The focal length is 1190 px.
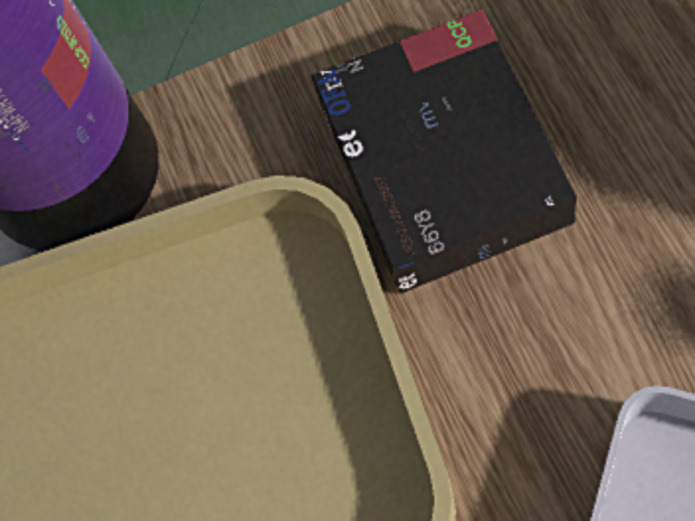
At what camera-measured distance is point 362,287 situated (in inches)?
18.59

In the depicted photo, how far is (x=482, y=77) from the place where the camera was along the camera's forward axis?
1.555 feet

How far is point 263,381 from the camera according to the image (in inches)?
18.23

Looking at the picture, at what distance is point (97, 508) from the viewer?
17.86 inches

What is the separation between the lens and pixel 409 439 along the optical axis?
445mm

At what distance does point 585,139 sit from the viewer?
0.486 metres

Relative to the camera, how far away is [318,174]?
19.62 inches
